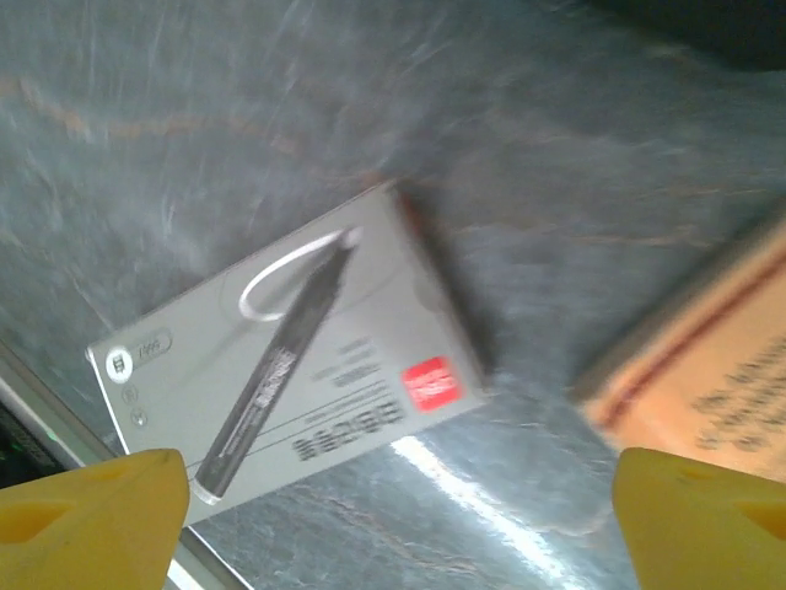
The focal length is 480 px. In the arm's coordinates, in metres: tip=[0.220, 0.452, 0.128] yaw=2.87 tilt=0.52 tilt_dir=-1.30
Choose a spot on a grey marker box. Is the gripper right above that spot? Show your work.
Grey marker box: at (388, 369)
Where the gripper would land: (459, 391)
Offset right in the picture ~ -0.025 m
Offset up in the picture ~ 0.007 m
Picture right, in the arm's axes = (cos(yaw), sin(yaw)) = (cos(2.87), sin(2.87)) = (-0.963, 0.268)
Picture up, in the arm's axes = (-sin(yaw), cos(yaw)) = (-0.268, -0.963)
Move = offset right * picture right + offset up * picture up = -0.025 * (-0.963, 0.268) + 0.007 * (-0.268, -0.963) = (0.022, -0.013) m
Target = tip + move = (0.220, 0.452) + (0.022, -0.013) = (0.242, 0.439) m
Distance to move = sqrt(0.022**2 + (-0.013)**2) = 0.026 m
Lined up (within 0.02 m)? 0.026 >= 0.02, so no
